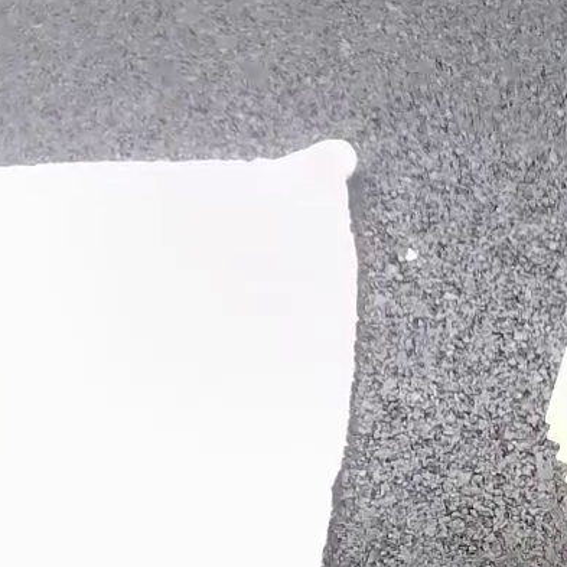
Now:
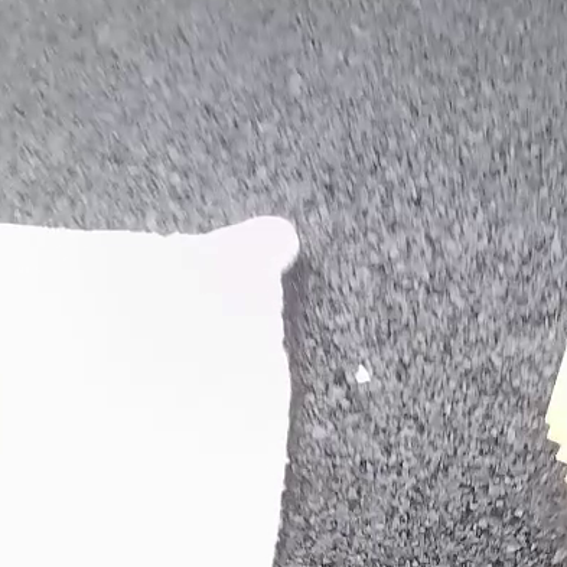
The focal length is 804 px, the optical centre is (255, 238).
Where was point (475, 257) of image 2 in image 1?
[491, 166]
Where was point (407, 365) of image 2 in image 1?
[445, 246]
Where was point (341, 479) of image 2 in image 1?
[399, 332]
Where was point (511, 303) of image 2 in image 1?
[521, 198]
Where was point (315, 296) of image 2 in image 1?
[370, 200]
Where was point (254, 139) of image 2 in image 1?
[314, 89]
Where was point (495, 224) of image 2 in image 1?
[505, 142]
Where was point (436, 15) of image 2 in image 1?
out of view
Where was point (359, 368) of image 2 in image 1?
[408, 250]
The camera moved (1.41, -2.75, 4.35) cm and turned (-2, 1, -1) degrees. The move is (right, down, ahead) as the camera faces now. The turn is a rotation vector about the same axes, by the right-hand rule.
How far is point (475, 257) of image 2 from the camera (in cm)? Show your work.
Same point in image 1: (491, 166)
Lens distortion: too large to triangulate
Estimated depth ~ 15.1 cm
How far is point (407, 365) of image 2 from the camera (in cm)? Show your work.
Same point in image 1: (445, 246)
Lens distortion: small
Without the rotation = (445, 246) rotated by (2, -1, 1) degrees = (430, 221)
Disparity in y = 221 - 365 = -144 px
Pixels from centre = 221 - 238 = -17 px
Depth = (focal length * move down - pixels from centre * move ahead) / disparity = (804 * (-2.75) - (-17) * 4.35) / (-144) = (-2211 - (-73.95)) / (-144) = -2137.05 / (-144) = 14.8 cm
